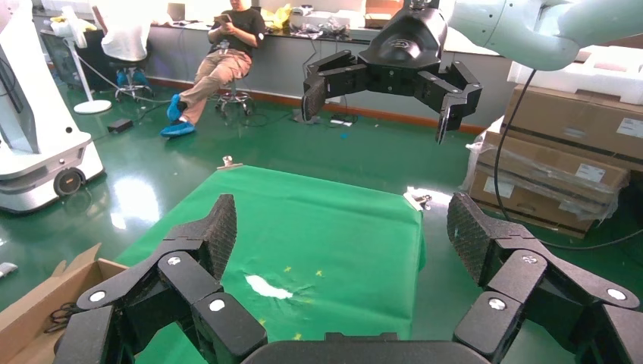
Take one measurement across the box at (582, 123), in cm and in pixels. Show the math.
Real size ≈ 28.2 cm
Edge pixels: (575, 153), (591, 94)
Size in the image = √((591 - 575)² + (153 - 94)²) = 61 px
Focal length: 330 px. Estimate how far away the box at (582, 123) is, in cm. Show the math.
Distance from the camera = focal length · real size / size in the image = 330 · 28.2 / 61 = 152.6 cm
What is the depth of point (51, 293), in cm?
54.1
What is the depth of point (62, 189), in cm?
201.9
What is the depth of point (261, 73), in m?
3.47
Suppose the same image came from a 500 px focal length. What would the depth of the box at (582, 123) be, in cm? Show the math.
Distance from the camera = focal length · real size / size in the image = 500 · 28.2 / 61 = 231.1 cm
